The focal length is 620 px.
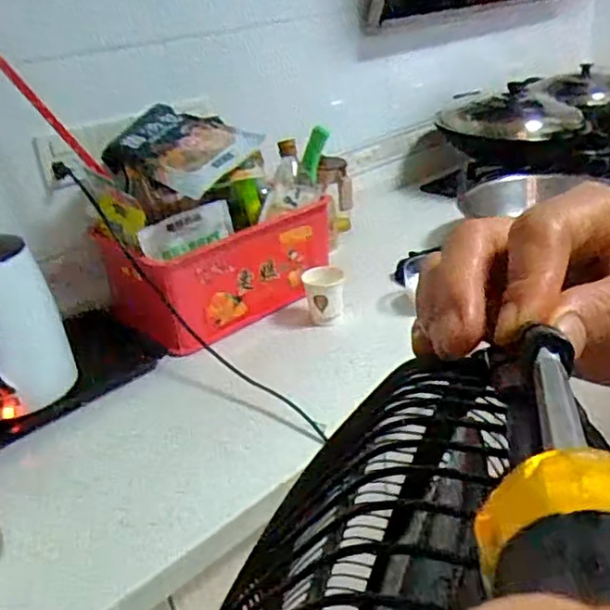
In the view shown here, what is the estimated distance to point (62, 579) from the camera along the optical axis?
628mm

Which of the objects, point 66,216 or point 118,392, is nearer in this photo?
point 118,392

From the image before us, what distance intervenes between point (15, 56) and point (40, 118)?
1.109 feet

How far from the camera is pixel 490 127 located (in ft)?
4.466

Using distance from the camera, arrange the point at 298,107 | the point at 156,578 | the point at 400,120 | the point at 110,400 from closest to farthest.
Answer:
the point at 156,578 → the point at 110,400 → the point at 298,107 → the point at 400,120

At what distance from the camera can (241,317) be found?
41.32 inches

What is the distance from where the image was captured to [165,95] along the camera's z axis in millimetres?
1292

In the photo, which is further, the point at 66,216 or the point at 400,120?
the point at 400,120

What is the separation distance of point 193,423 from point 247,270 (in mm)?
294

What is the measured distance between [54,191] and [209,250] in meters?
0.293

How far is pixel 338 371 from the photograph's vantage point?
95.6 cm

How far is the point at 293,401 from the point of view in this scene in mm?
841

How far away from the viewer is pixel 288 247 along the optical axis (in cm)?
106.4

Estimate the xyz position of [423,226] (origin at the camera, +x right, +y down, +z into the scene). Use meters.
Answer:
(0.269, -0.178, 1.409)

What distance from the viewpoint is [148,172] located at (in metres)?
0.933

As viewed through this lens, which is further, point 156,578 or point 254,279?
point 254,279

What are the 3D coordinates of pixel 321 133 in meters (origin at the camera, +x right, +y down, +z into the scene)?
(0.029, -0.305, 1.105)

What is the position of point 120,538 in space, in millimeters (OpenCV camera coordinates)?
(-200, 252, 671)

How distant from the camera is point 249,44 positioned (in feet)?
4.142

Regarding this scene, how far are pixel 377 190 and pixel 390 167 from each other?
0.211ft

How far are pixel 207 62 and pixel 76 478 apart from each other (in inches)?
35.06

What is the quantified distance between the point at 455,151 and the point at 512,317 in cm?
149.7

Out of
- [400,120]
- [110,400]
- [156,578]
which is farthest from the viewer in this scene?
[400,120]
